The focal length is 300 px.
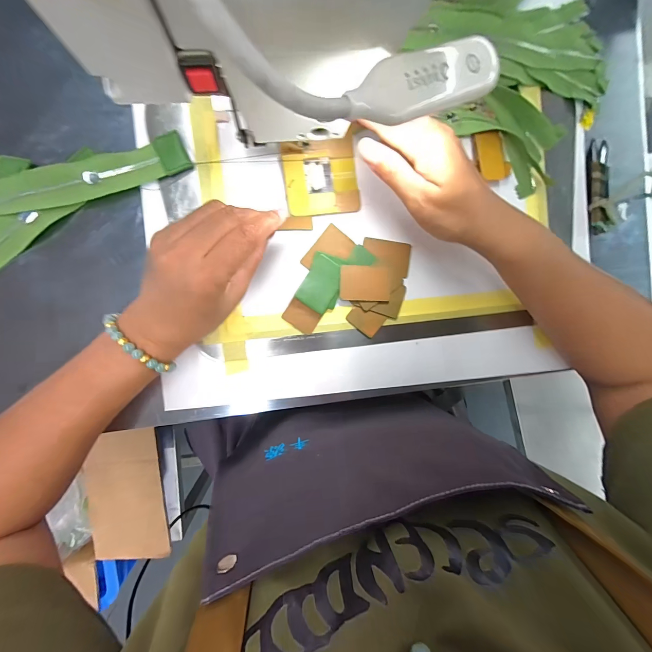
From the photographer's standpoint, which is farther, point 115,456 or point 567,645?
point 115,456

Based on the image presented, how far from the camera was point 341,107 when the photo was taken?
0.132m

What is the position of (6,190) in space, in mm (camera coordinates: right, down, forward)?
(-286, -121, 265)

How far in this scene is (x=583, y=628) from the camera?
14.3 centimetres

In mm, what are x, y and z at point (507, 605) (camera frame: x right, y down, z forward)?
(95, 146, 154)

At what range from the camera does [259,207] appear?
292 millimetres

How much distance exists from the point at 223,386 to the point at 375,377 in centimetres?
15.6

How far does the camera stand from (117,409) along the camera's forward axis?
241 millimetres

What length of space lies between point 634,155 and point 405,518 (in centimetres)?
48.2

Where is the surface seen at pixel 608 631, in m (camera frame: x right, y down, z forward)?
(0.134, 0.144, 0.140)

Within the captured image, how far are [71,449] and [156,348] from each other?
0.098 metres

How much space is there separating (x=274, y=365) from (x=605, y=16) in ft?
2.111

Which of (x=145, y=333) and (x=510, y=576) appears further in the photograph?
(x=145, y=333)

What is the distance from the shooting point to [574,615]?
0.148 m

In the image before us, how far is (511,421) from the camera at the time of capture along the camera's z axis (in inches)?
25.14

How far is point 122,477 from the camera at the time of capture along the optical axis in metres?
0.435

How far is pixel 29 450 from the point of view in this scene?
0.667ft

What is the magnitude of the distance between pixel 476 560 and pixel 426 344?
18.4 centimetres

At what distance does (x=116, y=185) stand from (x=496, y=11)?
40.6 centimetres

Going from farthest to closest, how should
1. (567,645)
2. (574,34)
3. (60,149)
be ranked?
(574,34) → (60,149) → (567,645)

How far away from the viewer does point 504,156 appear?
0.317 meters

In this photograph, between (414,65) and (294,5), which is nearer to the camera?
(294,5)

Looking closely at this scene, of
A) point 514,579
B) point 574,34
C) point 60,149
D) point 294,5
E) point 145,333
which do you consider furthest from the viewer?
point 574,34
